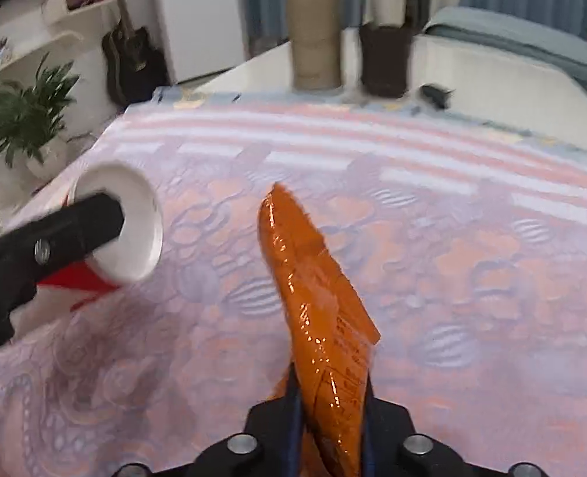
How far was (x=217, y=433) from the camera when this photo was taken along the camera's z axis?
134 mm

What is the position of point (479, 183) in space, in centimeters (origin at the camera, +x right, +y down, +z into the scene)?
(14.2, -4.7, 25.1)

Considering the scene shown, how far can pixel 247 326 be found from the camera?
0.575 feet

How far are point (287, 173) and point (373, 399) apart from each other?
215mm

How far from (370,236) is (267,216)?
111mm

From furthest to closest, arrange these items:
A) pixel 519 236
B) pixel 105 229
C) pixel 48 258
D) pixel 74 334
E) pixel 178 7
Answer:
1. pixel 178 7
2. pixel 519 236
3. pixel 74 334
4. pixel 105 229
5. pixel 48 258

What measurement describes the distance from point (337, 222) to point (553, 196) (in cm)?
18.0

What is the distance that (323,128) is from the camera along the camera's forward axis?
340mm

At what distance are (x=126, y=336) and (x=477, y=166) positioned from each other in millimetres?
287

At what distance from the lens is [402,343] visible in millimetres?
158

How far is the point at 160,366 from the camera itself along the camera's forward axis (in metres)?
0.162

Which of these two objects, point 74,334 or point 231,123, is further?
point 231,123

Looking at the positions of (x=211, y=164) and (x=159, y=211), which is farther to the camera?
(x=211, y=164)

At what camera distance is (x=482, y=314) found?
0.164 meters

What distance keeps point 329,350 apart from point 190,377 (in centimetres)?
9.1

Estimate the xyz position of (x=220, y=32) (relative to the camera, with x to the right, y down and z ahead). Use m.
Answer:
(-0.442, -1.194, 1.796)

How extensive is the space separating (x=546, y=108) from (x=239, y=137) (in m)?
0.443

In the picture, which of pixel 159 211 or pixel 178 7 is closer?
pixel 159 211

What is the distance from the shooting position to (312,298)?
10.5cm

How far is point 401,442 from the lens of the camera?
0.238ft

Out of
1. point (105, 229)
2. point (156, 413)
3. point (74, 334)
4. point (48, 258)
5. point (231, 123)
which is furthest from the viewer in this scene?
point (231, 123)

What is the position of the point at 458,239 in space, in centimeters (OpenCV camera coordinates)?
(10.2, -0.2, 20.7)

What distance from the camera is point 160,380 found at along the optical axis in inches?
6.13
